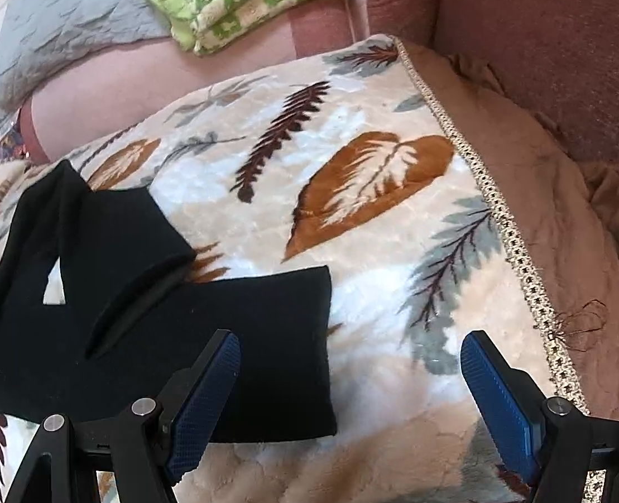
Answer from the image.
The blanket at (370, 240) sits 0.235 meters from the camera.
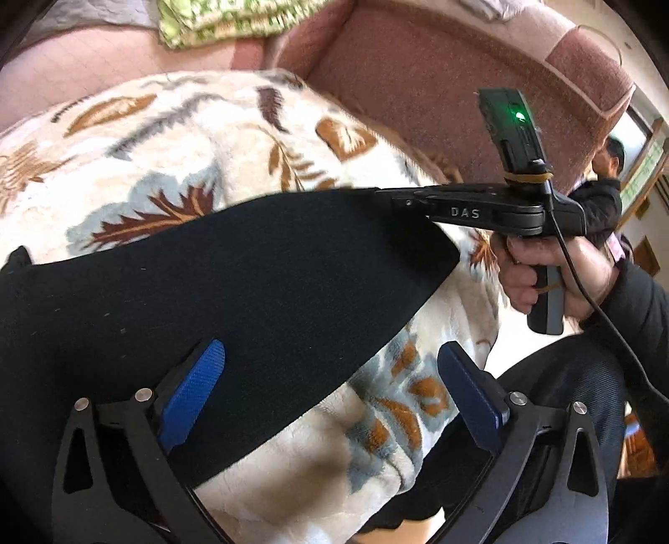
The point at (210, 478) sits 0.076 meters from the camera.
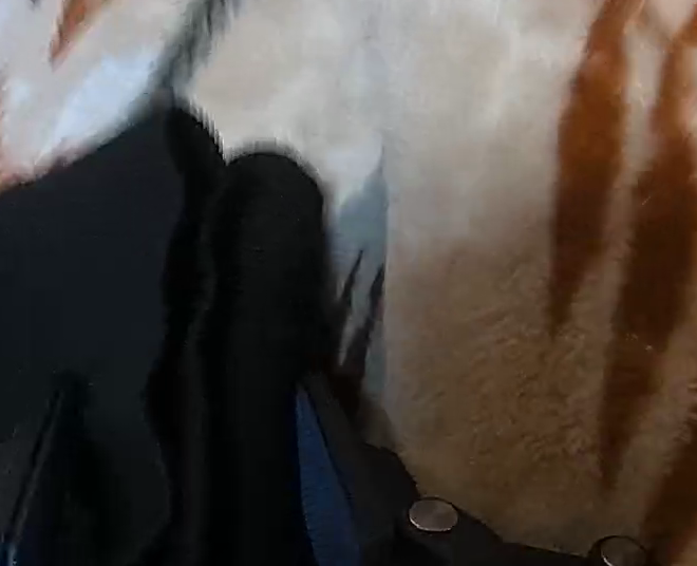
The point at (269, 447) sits 0.105 meters from the camera.
